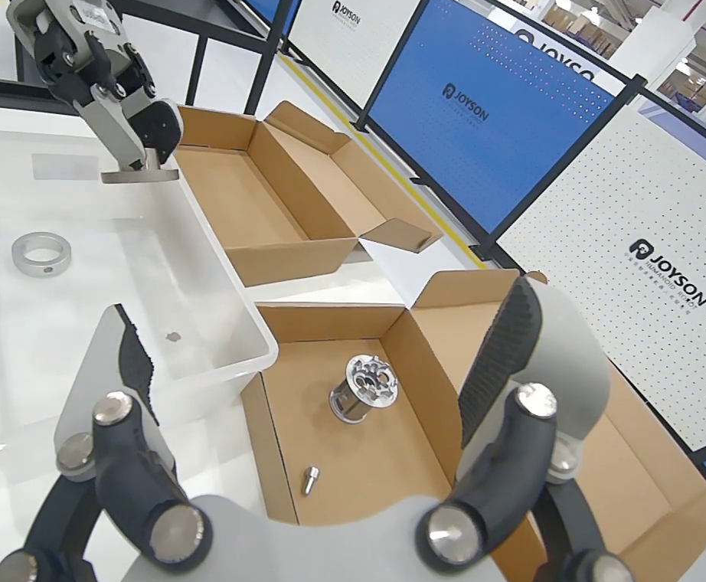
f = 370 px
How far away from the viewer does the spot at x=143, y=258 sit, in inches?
15.2 in
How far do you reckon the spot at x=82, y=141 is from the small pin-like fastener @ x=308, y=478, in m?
0.391 m
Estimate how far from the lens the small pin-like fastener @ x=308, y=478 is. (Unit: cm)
32.1 cm
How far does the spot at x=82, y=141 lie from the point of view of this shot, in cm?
34.4 cm
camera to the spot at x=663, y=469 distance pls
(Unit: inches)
15.8 in
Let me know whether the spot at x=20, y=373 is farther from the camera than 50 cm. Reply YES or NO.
NO
